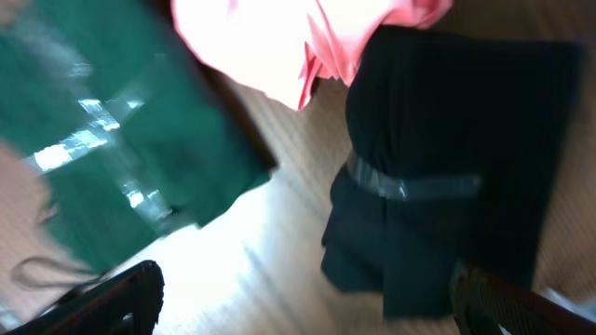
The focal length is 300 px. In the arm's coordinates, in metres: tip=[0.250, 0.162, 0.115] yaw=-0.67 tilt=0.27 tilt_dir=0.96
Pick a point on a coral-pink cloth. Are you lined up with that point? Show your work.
Coral-pink cloth: pixel (276, 42)
Spot straight below the gripper: (301, 181)
Offset right in the image ≈ -0.016 m
Offset up in the image ≈ 0.089 m
Image right, in the arm's axes = (cos(yaw), sin(yaw)) = (cos(-0.67), sin(-0.67)) = (0.784, -0.621)
Image up, in the arm's axes = (-sin(yaw), cos(yaw)) = (0.621, 0.784)
Move = offset right × image right + offset up × image up = -0.016 × (0.784, -0.621) + 0.089 × (0.621, 0.784) = (0.043, 0.080) m
Target = tip + move = (0.250, 0.162) + (0.043, 0.080) = (0.293, 0.242) m
Length of the move = √(0.043² + 0.080²) = 0.091 m
Lined up (within 0.02 m)? 0.091 ≥ 0.02, so no
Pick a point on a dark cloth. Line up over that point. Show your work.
Dark cloth: pixel (458, 105)
Spot straight below the gripper: (301, 181)
Offset right in the image ≈ 0.083 m
Offset up in the image ≈ 0.055 m
Image right, in the arm's axes = (cos(yaw), sin(yaw)) = (cos(-0.67), sin(-0.67)) = (0.784, -0.621)
Image up, in the arm's axes = (-sin(yaw), cos(yaw)) = (0.621, 0.784)
Move = offset right × image right + offset up × image up = 0.083 × (0.784, -0.621) + 0.055 × (0.621, 0.784) = (0.099, -0.008) m
Target = tip + move = (0.250, 0.162) + (0.099, -0.008) = (0.349, 0.154) m
Length of the move = √(0.099² + (-0.008)²) = 0.099 m
Already lined up (within 0.02 m)? 0.099 ≥ 0.02, so no
